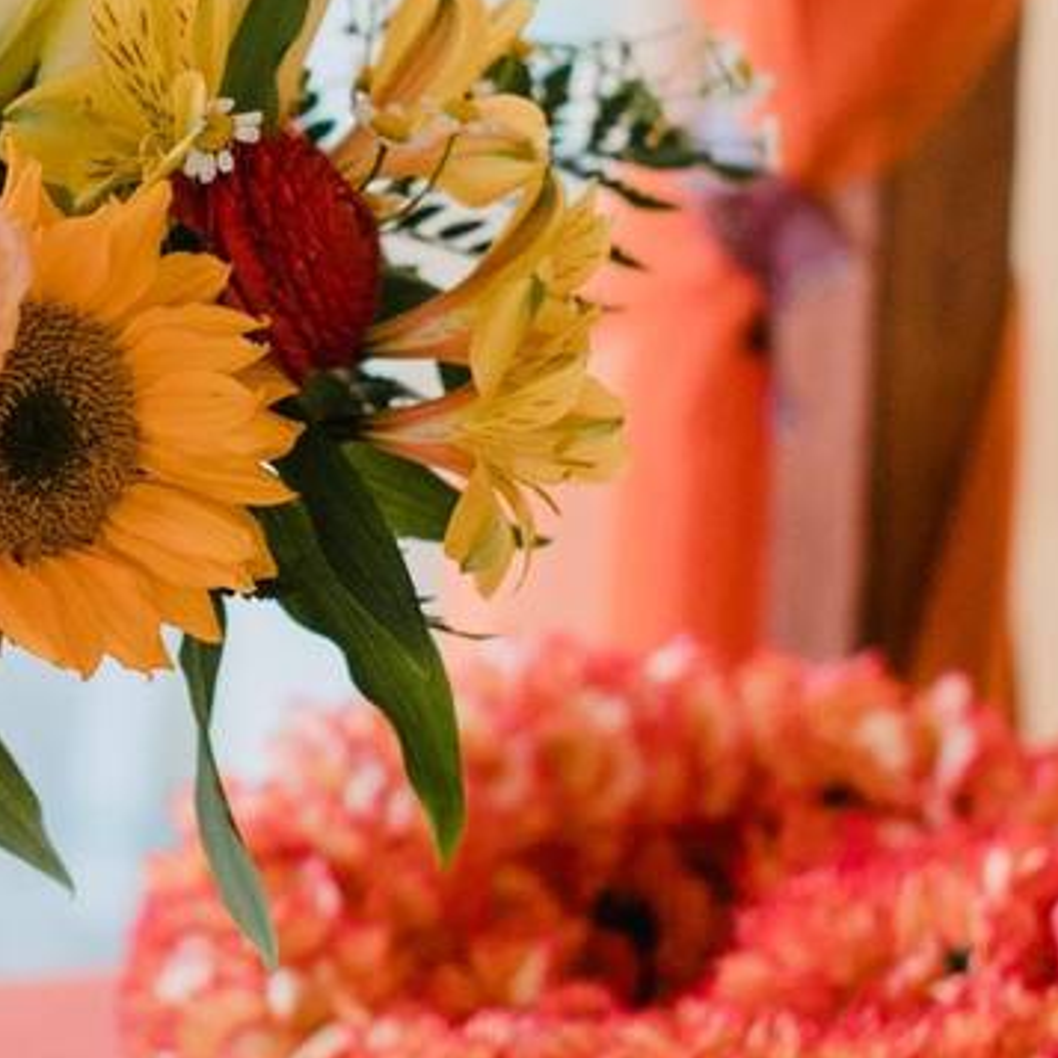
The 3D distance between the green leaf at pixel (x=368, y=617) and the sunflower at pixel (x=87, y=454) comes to 4 in.
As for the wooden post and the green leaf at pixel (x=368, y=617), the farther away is the wooden post.
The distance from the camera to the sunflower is 42 in.
